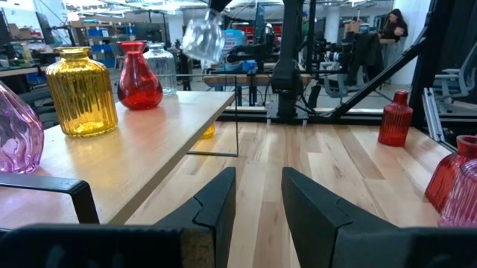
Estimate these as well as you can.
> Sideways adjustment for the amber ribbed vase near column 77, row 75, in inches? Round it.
Left by 7 in.
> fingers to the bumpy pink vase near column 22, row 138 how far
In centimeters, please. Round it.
About 20 cm.
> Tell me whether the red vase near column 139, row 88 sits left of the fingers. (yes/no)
Yes.
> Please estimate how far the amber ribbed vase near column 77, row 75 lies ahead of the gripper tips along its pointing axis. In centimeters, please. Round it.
About 16 cm.
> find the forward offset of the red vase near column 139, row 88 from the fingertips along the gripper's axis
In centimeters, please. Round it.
About 27 cm.
